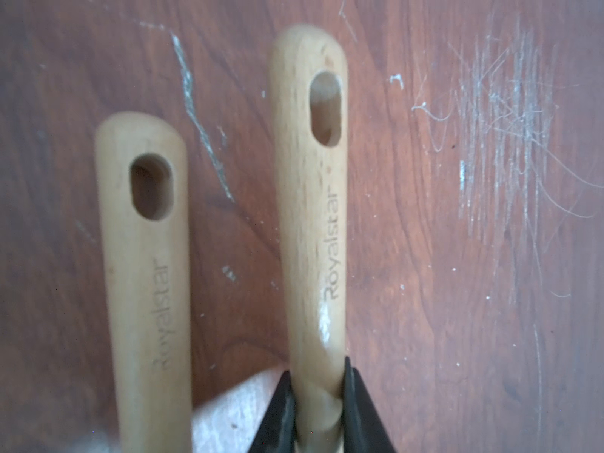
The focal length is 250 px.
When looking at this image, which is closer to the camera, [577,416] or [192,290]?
[192,290]

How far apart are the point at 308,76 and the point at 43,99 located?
0.076 meters

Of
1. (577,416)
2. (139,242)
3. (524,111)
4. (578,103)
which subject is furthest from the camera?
(577,416)

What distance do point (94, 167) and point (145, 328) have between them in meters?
0.049

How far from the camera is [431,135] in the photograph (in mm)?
140

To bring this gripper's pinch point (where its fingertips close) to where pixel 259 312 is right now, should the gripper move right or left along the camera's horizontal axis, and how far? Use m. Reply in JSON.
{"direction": "left", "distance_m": 0.024}

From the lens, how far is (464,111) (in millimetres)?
150

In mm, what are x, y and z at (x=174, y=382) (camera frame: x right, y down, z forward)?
(-36, 42, 74)

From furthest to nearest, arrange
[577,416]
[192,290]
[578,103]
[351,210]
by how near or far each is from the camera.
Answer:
1. [577,416]
2. [578,103]
3. [351,210]
4. [192,290]

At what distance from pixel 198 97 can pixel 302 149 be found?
53 millimetres

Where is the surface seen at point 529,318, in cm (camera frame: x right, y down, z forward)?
(18.5, 7.0, 19.1)

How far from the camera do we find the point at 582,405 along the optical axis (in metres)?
0.245

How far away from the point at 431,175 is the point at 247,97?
0.105 meters

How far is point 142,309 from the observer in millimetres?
70

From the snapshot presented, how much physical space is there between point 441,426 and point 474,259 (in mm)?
102

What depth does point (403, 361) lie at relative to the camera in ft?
0.450

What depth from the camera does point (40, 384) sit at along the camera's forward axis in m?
0.079

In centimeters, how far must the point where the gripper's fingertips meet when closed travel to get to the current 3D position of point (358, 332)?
3.7

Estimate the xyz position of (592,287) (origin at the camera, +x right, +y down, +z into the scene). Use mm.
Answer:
(304, 60, 241)

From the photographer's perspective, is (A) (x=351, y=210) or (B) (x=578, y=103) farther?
(B) (x=578, y=103)

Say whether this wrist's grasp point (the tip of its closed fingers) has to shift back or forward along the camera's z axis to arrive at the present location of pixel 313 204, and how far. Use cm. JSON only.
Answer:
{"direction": "back", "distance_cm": 3.0}

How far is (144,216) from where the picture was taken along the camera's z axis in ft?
0.253

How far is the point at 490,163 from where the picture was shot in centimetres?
16.2

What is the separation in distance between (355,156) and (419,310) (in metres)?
0.090

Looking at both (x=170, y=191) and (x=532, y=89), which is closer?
(x=170, y=191)

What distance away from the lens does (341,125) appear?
0.216ft

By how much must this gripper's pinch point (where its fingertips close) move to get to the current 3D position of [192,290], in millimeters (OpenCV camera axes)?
(-46, -32, 0)
